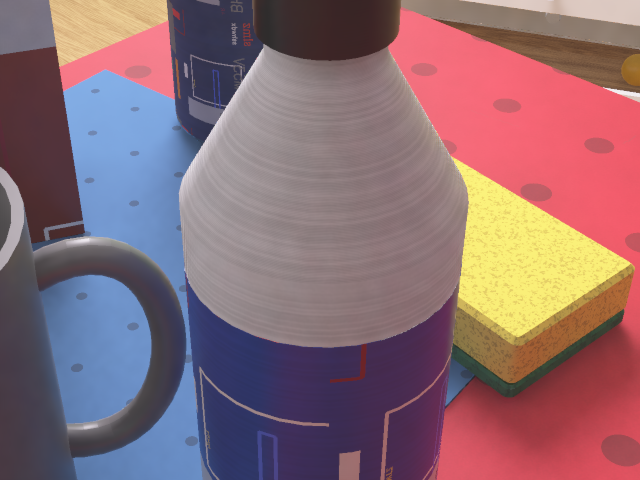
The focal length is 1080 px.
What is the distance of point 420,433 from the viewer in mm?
265

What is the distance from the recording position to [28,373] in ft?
0.869

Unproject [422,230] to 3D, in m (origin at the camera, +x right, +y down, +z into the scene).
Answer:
(0.022, -0.002, 0.227)

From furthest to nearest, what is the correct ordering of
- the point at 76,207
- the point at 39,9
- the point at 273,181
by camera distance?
the point at 76,207 > the point at 39,9 > the point at 273,181

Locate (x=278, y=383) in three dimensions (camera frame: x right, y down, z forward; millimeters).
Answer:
(-9, 32, 241)

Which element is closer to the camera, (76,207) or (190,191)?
(190,191)

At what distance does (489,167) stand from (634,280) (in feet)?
0.297

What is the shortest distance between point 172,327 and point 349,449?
2.68 inches

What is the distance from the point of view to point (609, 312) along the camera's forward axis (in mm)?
386

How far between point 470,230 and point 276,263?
0.187 metres

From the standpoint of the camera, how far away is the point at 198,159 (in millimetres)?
242

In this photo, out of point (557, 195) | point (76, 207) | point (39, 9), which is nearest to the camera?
point (39, 9)

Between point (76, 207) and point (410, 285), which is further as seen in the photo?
point (76, 207)

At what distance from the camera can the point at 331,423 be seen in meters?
0.247

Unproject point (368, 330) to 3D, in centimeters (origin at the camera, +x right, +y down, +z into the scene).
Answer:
(1.0, 1.9, 23.1)

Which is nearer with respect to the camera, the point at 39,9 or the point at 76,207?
the point at 39,9

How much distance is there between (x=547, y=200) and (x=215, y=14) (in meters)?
0.160

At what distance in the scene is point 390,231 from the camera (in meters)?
0.223

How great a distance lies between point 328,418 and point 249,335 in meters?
0.028

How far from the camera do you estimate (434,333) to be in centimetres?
24.6

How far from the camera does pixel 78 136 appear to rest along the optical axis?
0.496m

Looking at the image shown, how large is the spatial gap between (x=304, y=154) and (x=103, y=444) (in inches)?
5.37

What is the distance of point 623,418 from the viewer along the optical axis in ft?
1.192
